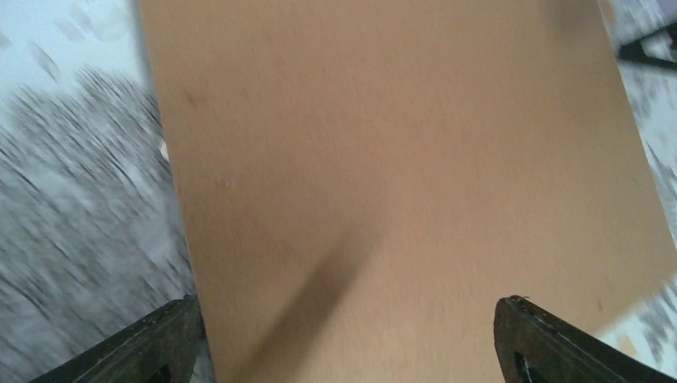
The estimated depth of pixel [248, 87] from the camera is 5in.
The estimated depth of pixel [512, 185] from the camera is 7in.
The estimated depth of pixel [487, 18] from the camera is 7in.
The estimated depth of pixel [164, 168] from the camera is 4in.
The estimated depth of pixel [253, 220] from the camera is 4in.
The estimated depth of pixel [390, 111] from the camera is 6in.
